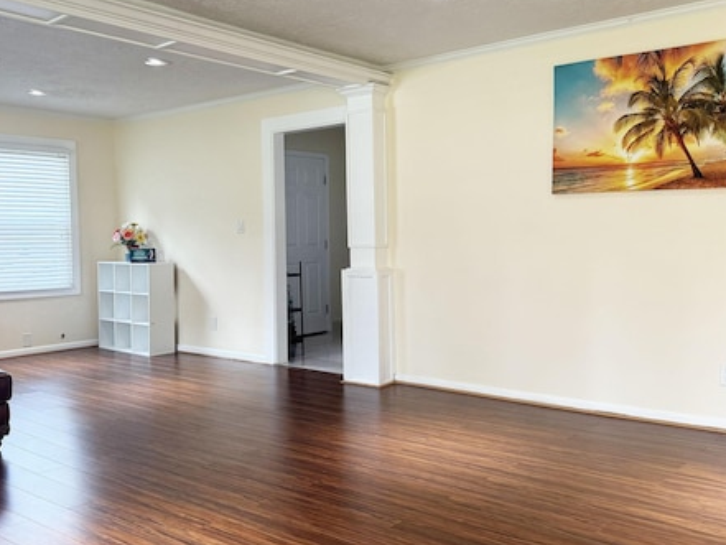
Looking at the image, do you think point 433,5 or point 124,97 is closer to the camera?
point 433,5

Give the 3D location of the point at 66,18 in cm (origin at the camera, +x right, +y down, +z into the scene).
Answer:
(-151, -129, 360)

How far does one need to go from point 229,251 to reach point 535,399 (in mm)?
3229

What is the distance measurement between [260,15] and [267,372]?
10.1 feet

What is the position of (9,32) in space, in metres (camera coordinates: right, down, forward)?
(-2.14, -1.46, 4.25)

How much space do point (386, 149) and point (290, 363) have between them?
2.20m

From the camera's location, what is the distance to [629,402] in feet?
15.2

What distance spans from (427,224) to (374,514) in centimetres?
279

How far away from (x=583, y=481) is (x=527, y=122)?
2457mm

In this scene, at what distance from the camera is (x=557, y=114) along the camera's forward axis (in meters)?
4.77

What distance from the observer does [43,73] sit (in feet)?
17.6

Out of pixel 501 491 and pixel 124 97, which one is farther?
pixel 124 97

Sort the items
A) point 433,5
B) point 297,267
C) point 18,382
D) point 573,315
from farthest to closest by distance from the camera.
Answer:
point 297,267
point 18,382
point 573,315
point 433,5

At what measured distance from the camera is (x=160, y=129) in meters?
7.31

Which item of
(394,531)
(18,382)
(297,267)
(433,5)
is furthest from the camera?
(297,267)

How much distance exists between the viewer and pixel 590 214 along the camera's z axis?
4.71 meters

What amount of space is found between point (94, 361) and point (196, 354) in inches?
37.9

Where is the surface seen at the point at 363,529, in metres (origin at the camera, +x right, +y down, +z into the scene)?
(0.00, 1.03, 2.91)

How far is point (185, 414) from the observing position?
4.75 m

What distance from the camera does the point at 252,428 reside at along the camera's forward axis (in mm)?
4385

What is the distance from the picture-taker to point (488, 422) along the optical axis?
14.8 feet

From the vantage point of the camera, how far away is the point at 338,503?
125 inches

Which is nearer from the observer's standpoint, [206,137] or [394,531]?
[394,531]
